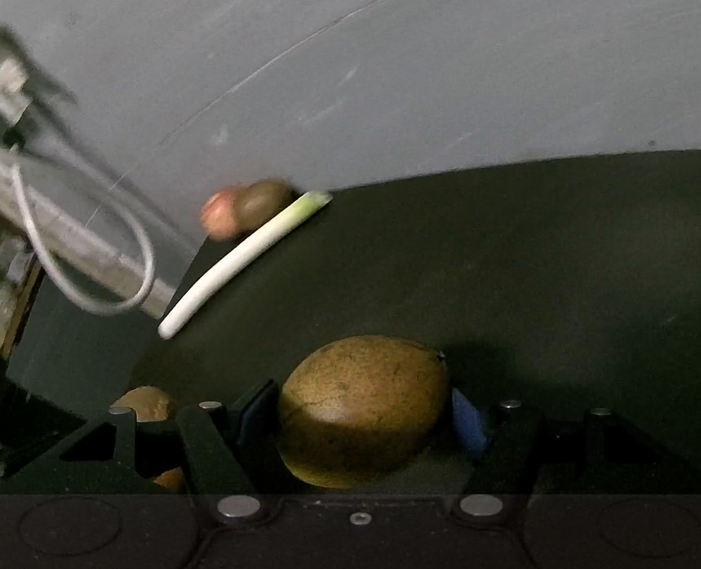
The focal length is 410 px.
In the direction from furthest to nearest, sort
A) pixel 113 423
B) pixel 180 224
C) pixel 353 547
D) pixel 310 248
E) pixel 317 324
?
1. pixel 180 224
2. pixel 310 248
3. pixel 317 324
4. pixel 113 423
5. pixel 353 547

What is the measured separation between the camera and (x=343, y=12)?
0.22 m

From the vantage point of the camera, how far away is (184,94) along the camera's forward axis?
1.177ft

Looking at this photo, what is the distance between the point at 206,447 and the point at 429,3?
0.24 metres

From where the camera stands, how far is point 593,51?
17.5 centimetres

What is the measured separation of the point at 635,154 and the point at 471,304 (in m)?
0.15

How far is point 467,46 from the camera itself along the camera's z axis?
213mm

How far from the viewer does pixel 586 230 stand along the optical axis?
210 millimetres

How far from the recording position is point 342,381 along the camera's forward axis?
0.12 meters

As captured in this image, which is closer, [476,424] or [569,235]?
[476,424]

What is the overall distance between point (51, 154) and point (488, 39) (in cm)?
73.7

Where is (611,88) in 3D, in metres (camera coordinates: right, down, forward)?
(0.151, -0.116, 0.189)

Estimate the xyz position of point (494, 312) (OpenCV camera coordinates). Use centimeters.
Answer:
(8.1, 1.5, 22.3)

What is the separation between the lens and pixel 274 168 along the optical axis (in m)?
0.42

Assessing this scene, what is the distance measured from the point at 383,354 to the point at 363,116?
0.23 m

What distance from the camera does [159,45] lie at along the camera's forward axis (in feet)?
0.99

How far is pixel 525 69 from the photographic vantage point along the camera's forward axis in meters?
0.21

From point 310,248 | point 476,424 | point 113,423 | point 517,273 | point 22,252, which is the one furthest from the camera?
point 22,252

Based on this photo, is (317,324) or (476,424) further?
(317,324)

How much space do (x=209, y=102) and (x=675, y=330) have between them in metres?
0.40

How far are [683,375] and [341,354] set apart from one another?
0.15 meters

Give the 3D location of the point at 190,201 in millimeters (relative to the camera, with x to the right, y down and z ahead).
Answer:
(-241, -126, 587)

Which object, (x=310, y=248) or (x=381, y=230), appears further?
(x=310, y=248)
